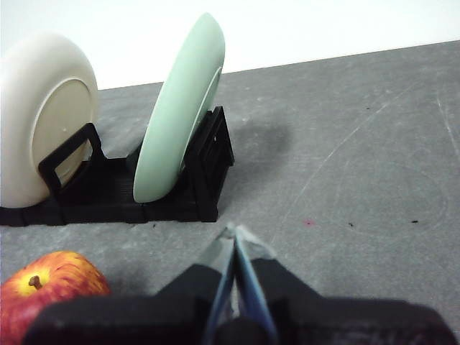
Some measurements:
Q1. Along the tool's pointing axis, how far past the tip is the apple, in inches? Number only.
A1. 2.2

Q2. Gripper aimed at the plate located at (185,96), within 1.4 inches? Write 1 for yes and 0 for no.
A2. 0

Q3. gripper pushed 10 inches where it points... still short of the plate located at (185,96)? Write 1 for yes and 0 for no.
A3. 0

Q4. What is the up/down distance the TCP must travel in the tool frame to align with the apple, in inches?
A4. down 2.6

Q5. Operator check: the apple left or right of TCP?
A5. left

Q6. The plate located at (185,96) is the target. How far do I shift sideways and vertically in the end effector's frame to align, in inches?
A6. left 1.5 / up 1.4

